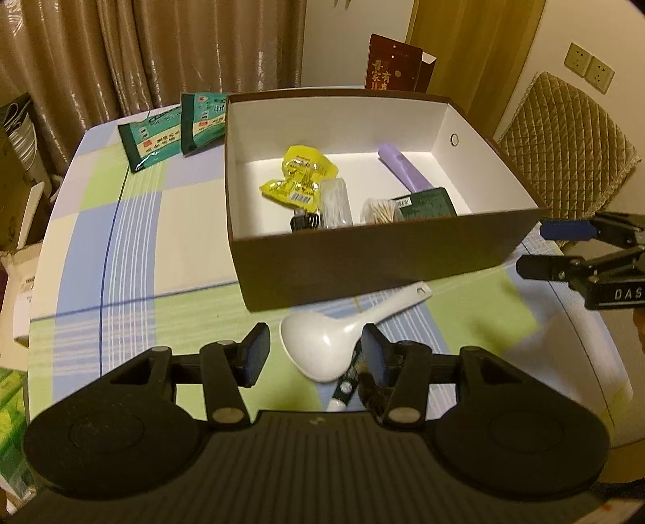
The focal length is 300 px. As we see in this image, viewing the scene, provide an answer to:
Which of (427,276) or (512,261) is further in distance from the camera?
(512,261)

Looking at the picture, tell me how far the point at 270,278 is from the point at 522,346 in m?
0.303

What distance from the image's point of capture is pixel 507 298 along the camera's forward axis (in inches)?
12.92

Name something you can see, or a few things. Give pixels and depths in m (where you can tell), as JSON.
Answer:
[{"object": "small green-and-white tube", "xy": [347, 387], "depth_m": 0.246}, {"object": "dark green packet", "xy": [427, 204], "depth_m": 0.369}, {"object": "quilted chair", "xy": [564, 141]}, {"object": "dark red carton", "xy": [393, 65], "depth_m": 0.446}, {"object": "brown box", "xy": [363, 266], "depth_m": 0.267}, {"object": "white spoon", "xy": [323, 347], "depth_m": 0.269}]

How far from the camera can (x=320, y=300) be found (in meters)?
0.305

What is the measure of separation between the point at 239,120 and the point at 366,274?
26.3 cm

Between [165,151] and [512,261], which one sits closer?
[512,261]

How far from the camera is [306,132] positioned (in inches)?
15.94

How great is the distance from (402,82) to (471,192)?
0.240 meters

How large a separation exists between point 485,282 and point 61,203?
0.641m

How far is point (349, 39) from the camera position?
2.586 ft

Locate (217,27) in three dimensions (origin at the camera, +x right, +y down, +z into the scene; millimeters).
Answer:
(-435, -1001, 979)

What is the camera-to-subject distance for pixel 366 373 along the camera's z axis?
0.839 ft

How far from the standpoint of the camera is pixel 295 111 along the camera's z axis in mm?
373

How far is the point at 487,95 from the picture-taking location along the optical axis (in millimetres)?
755

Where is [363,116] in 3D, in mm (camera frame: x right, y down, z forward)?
(68, -202, 400)

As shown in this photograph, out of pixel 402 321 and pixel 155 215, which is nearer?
pixel 402 321

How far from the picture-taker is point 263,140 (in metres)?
0.402
